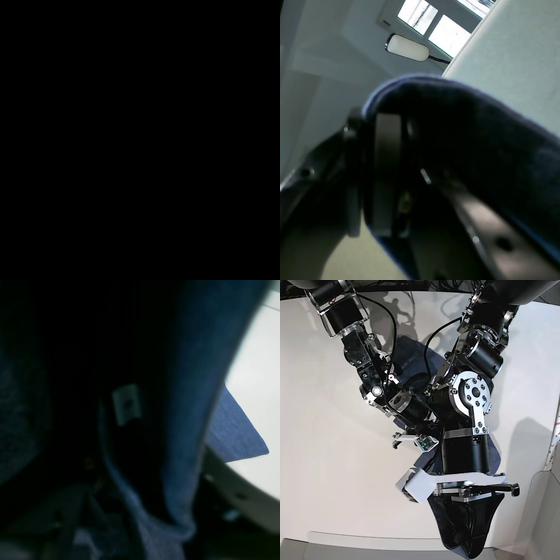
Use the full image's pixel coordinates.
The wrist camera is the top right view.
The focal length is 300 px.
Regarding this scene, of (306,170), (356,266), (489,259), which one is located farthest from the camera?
(356,266)

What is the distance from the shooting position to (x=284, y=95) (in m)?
2.465

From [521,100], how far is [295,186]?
0.489 m

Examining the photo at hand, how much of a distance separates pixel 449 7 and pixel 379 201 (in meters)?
2.512

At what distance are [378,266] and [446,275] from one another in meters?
0.391

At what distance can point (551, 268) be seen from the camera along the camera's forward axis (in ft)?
0.196

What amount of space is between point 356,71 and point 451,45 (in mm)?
829

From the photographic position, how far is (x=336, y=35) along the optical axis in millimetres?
2482

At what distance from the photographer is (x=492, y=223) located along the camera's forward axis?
0.069 m

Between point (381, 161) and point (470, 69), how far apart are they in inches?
18.21

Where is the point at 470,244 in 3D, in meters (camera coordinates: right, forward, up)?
(0.010, 0.065, -0.022)

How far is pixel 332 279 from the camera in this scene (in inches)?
15.01

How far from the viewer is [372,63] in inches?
100.87

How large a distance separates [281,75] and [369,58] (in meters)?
0.754

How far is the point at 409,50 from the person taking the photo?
97.2cm

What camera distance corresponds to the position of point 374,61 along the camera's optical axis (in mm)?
2556

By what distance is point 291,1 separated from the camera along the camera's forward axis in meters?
2.107

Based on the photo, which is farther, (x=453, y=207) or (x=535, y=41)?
(x=535, y=41)

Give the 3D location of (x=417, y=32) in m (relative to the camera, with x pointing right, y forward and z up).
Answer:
(-0.031, 2.488, 0.882)

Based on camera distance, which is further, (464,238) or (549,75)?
(549,75)

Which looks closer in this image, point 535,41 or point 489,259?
point 489,259

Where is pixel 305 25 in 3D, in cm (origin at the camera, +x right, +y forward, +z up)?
(-86.5, 217.9, 86.3)

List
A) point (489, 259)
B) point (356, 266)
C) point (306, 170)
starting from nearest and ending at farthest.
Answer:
point (489, 259) → point (306, 170) → point (356, 266)
